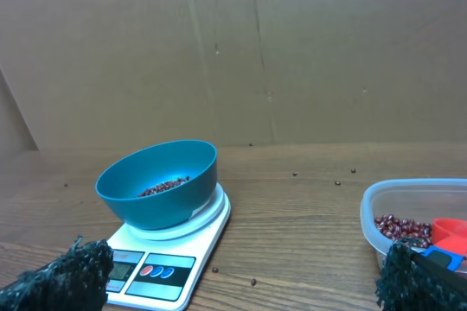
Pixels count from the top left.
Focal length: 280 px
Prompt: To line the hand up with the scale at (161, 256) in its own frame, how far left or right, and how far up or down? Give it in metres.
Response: In the tool frame, pointing the fingers straight at the scale at (161, 256) calls for a shift of 0.111 metres to the left and 0.186 metres down.

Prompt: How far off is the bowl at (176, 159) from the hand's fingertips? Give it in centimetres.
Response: It's 39.5 centimetres.

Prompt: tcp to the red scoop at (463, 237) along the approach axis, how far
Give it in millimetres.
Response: The red scoop at (463, 237) is 114 millimetres ahead.

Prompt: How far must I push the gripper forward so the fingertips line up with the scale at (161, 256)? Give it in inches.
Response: Around 7.4 inches forward.

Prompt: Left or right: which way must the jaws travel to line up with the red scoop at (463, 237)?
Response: Right for the red scoop at (463, 237).

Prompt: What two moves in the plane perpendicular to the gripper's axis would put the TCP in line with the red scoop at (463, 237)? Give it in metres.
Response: It's 0.179 metres to the right and 0.090 metres down in the gripper's frame.

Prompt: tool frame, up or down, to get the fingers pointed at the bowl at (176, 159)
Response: To aim directly at the bowl at (176, 159), the end effector must shift, in its own frame, down.

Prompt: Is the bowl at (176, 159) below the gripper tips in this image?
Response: No.

